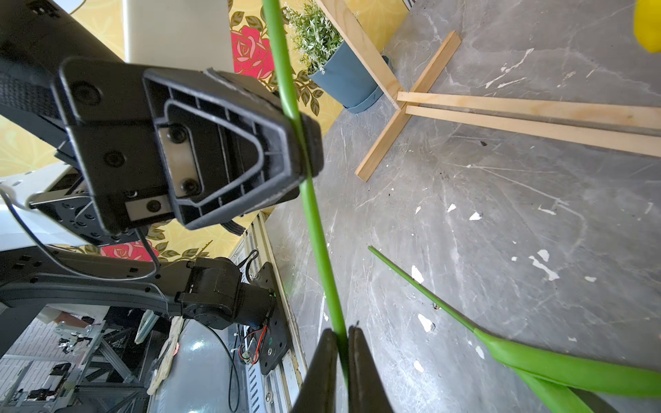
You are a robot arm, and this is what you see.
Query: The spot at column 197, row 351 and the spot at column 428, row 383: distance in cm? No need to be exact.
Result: 60 cm
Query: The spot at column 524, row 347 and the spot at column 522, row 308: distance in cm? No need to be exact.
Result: 3 cm
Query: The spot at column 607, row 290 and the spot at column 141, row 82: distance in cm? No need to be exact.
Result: 30 cm
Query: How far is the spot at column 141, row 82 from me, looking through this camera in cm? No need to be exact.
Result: 10 cm
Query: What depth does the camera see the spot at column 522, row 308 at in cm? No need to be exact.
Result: 19 cm
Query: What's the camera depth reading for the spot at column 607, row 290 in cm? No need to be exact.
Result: 17 cm
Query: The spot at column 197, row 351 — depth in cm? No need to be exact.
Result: 58 cm
